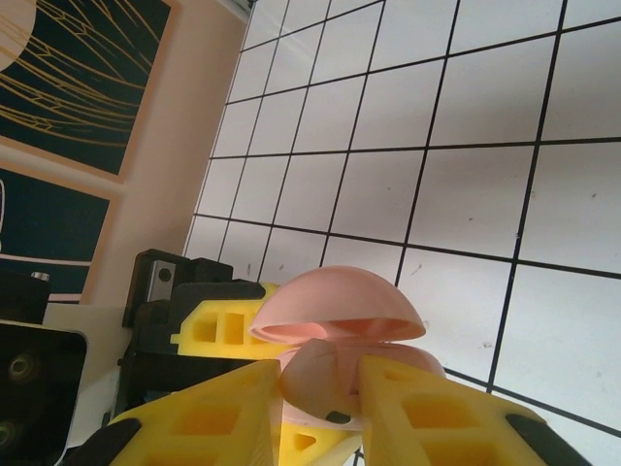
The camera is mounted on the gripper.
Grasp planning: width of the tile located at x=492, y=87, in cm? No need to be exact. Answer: The tile located at x=492, y=87: about 9 cm.
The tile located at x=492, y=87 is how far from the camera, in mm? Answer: 351 mm from the camera.
